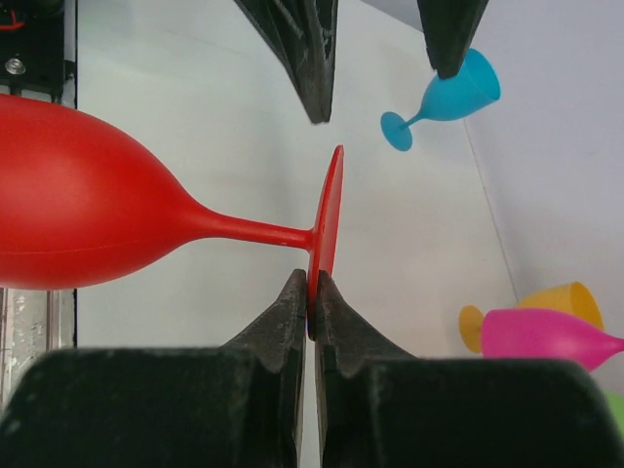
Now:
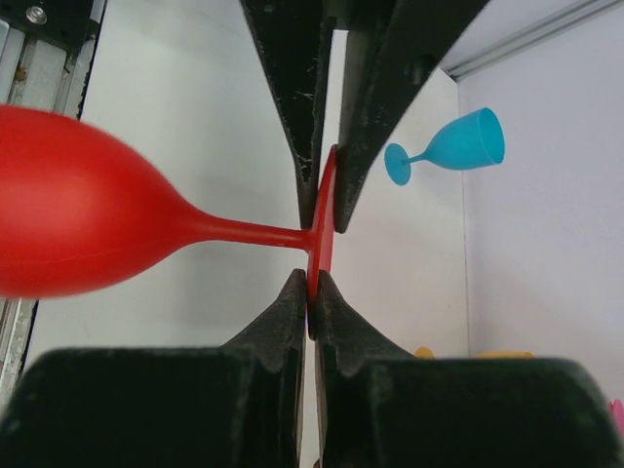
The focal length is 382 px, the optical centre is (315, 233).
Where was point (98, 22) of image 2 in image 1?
[74, 61]
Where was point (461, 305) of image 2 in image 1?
[497, 256]
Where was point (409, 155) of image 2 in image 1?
[406, 119]
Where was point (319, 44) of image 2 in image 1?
moved
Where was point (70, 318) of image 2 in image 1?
[110, 340]
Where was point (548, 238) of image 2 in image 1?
[571, 166]
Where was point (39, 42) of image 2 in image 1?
[23, 91]
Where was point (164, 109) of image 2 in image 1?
[153, 127]
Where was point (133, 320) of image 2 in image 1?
[169, 331]
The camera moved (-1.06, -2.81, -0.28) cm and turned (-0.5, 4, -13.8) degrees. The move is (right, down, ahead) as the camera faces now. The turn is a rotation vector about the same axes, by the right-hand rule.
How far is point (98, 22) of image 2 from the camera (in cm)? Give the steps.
Same point in image 1: (74, 61)
Lens distortion: small
Without the rotation = (74, 61) rotated by (0.5, -4, 13.8) degrees = (86, -9)
Disparity in y = -9 − 22 = -31 px
Pixels from centre = -9 − 233 = -242 px
Depth = (focal length × move down − pixels from centre × move ahead) / disparity = (382 × (-2.81) − (-242) × (-0.28)) / (-31) = (-1073.42 − 67.76) / (-31) = -1141.18 / (-31) = 36.8 cm
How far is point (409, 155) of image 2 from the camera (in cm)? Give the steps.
Same point in image 1: (406, 119)
Lens distortion: small
Without the rotation = (406, 119) rotated by (0.5, -4, 13.8) degrees = (403, 139)
Disparity in y = 139 − 155 = -16 px
Pixels from centre = 139 − 233 = -94 px
Depth = (focal length × move down − pixels from centre × move ahead) / disparity = (382 × (-2.81) − (-94) × (-0.28)) / (-16) = (-1073.42 − 26.32) / (-16) = -1099.74 / (-16) = 68.7 cm
